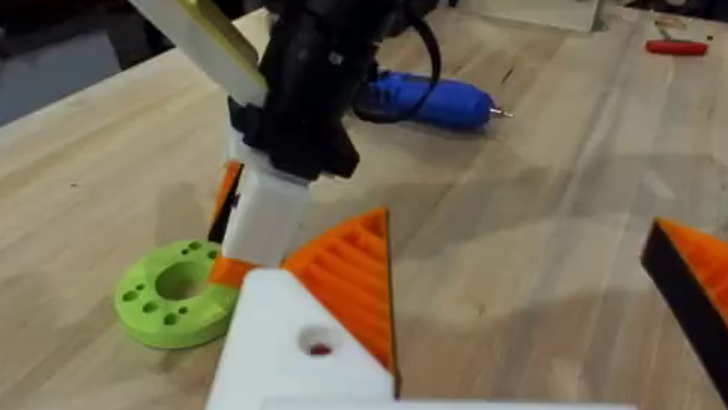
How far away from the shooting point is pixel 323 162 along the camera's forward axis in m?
0.314

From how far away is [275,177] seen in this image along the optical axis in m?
0.312

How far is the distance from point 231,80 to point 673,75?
59.9cm

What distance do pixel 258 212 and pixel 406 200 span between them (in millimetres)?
187

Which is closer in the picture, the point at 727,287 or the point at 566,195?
the point at 727,287

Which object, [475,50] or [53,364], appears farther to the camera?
[475,50]

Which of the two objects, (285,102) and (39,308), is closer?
(285,102)

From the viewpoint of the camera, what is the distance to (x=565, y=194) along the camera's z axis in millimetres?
476

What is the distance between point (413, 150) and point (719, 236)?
0.274 metres

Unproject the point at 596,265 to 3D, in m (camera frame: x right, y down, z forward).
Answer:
(0.177, 0.045, 0.406)

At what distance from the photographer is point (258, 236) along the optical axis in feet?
1.064

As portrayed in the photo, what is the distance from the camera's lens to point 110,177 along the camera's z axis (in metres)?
0.513

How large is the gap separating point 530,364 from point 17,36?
1.545m

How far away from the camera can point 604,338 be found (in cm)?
35.3

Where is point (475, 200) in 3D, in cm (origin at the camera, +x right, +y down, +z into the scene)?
(9.7, -0.4, 47.4)

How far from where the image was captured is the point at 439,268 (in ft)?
1.342

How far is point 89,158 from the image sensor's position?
539mm
